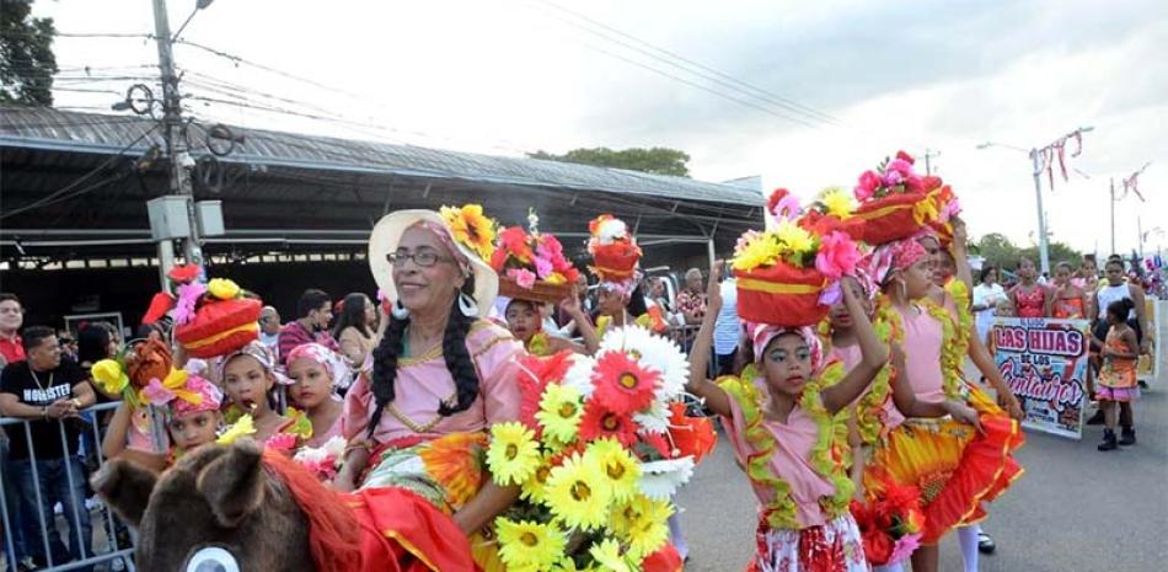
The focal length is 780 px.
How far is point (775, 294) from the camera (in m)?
3.086
